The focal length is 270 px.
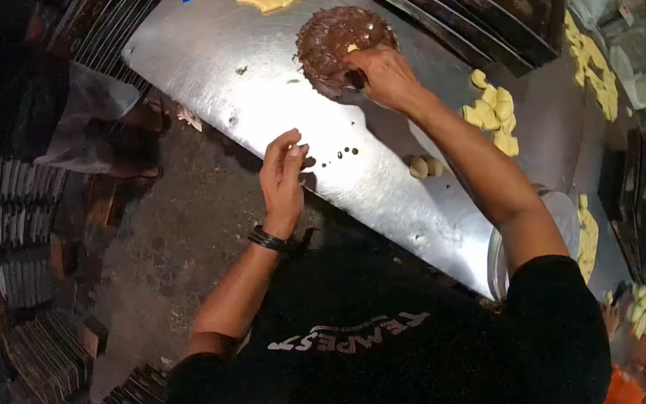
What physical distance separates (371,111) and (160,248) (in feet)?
4.19

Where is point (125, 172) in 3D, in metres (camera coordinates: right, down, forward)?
(-1.046, -0.123, 1.117)

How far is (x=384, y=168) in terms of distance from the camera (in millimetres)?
480

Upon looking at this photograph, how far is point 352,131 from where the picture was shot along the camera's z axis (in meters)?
0.48

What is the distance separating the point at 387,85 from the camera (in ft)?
1.00

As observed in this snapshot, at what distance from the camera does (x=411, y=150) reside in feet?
1.54

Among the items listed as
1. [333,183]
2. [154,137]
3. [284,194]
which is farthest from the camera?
[154,137]

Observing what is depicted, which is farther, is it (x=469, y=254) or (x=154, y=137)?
(x=154, y=137)

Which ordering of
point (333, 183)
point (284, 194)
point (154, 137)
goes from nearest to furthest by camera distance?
point (284, 194)
point (333, 183)
point (154, 137)

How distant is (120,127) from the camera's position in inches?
40.77

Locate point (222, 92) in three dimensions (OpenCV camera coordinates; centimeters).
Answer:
(-19.9, -21.1, 46.5)

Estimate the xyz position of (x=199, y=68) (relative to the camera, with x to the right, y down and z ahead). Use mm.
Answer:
(-260, -270, 459)

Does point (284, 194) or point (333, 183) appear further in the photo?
point (333, 183)

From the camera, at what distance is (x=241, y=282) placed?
32.6cm

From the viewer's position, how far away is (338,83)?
0.42 meters

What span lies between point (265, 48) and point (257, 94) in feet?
0.34

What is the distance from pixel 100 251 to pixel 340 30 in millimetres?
1674

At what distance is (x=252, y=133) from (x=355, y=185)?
214mm

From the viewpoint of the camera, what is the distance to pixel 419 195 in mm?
485

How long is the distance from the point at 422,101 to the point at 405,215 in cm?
24.7

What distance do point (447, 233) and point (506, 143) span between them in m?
0.24

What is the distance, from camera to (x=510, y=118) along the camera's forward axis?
1.520 ft
